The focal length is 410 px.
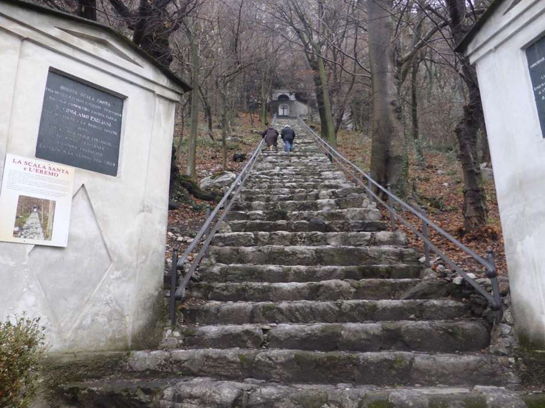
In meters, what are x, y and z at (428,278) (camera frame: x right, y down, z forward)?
(1.74, 0.84, 4.46)

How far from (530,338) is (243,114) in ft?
113

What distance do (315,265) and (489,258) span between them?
2174mm

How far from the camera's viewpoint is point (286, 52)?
23.1 meters

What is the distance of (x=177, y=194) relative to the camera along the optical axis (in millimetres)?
8861

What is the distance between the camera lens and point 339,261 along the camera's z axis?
5.23 m

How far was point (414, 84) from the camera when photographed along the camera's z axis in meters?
16.0

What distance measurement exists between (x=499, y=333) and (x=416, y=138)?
47.4 ft

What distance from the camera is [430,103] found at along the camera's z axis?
20794mm

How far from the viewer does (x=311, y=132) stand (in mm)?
18108

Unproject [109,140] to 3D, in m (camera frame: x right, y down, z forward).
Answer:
(-1.60, -0.63, 4.18)

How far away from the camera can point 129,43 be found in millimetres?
4366

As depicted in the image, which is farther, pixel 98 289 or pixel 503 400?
pixel 98 289

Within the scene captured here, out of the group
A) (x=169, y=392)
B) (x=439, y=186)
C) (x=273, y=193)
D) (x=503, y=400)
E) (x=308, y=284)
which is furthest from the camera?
(x=439, y=186)

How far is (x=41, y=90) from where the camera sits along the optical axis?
3.72 metres

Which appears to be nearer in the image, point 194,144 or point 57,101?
point 57,101

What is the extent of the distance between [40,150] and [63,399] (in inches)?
80.4

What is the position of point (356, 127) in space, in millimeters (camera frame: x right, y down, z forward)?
(6046, -5483, 28933)

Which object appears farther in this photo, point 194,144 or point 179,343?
point 194,144

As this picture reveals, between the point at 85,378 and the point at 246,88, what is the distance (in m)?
29.7

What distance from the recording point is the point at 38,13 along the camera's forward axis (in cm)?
372

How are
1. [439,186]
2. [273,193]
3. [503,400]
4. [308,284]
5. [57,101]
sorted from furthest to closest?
[439,186] → [273,193] → [308,284] → [57,101] → [503,400]

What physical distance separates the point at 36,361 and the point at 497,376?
10.8 ft
